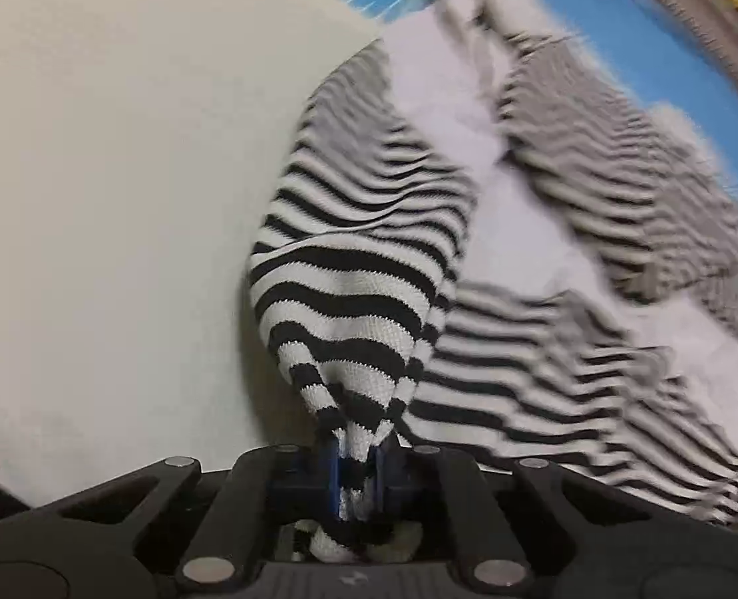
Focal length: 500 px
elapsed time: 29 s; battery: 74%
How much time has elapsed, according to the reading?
The elapsed time is 29 seconds.
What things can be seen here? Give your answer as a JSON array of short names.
["black gripper", "black-and-white striped cloth", "pale cream surface", "bright blue area"]
In terms of distance to the camera, which is greater: pixel (150, 293) or pixel (658, 0)?
pixel (658, 0)
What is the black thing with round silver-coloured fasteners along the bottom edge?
A gripper
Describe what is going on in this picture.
A black gripper at the bottom of the view is pinching part of a black-and-white striped cloth that also has plain white areas. The cloth lies bunched up over a pale, cream-coloured surface. A patch of bright blue shows in the upper right, and parts of the picture are blurry.
